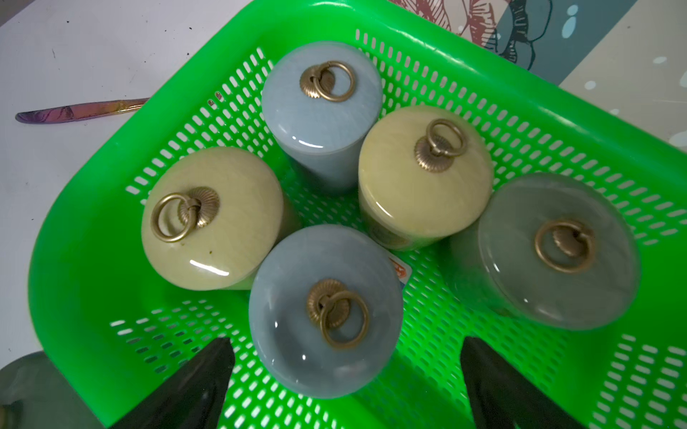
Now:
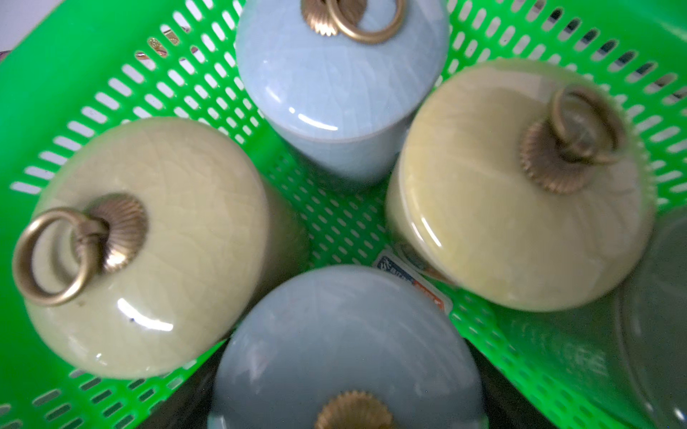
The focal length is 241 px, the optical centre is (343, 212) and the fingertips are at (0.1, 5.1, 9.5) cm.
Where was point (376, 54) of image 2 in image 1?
[341, 107]
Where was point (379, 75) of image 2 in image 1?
[343, 117]
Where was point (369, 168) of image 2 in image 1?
[345, 173]
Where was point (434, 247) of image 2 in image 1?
[378, 208]
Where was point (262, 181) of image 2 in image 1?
[278, 181]
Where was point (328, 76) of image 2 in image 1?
[315, 118]
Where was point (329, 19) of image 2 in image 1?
[315, 90]
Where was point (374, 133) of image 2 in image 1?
[343, 148]
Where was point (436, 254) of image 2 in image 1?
[381, 213]
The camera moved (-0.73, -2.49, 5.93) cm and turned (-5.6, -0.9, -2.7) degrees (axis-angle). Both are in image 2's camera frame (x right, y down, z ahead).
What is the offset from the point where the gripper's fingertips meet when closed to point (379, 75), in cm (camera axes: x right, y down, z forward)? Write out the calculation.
Same point in image 1: (343, 117)
Lens distortion: small
Without the rotation = (343, 117) rotated by (5.6, 0.9, 2.7) degrees = (352, 89)
Shift in x = 352 - 379 = -27 px
Pixels from centre = 352 - 343 = 9 px
Depth = (focal length * move right - pixels from centre * move ahead) / shift = (241 * (-0.73) - 9 * 5.93) / (-27) = (-175.93 - 53.37) / (-27) = -229.3 / (-27) = 8.5 cm
Right of the camera ≈ 1.3 cm
Down from the camera ≈ -4.5 cm
Offset = (right, down, depth) - fingertips = (1.3, -4.5, 8.5) - (0.1, 5.1, 9.5) = (1.2, -9.6, -1.0) cm
Between the fingers? no
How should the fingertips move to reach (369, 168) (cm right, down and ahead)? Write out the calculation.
Same point in image 1: (345, 173)
Lens distortion: small
Without the rotation = (345, 173) rotated by (5.6, 0.9, 2.7) degrees = (351, 149)
Shift in y = 149 - 168 = -19 px
Pixels from centre = 149 - 212 = -63 px
Depth = (focal length * move down - pixels from centre * move ahead) / shift = (241 * (-2.49) - (-63) * 5.93) / (-19) = (-600.09 - (-373.59)) / (-19) = -226.5 / (-19) = 11.9 cm
Right of the camera ≈ 1.3 cm
Down from the camera ≈ -2.0 cm
Offset = (right, down, depth) - fingertips = (1.3, -2.0, 11.9) - (0.1, 5.1, 9.5) = (1.2, -7.1, 2.4) cm
Between the fingers? no
